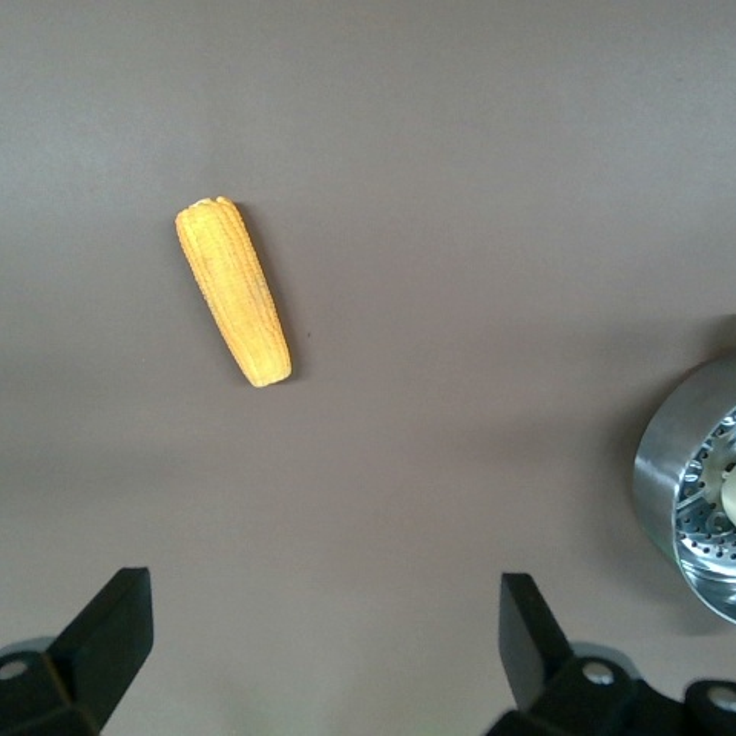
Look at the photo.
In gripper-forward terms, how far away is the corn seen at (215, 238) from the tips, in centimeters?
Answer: Still 30.4cm.
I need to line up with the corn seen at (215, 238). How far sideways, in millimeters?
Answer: Roughly 104mm to the left.
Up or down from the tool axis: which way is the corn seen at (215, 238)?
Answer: Move the gripper up.
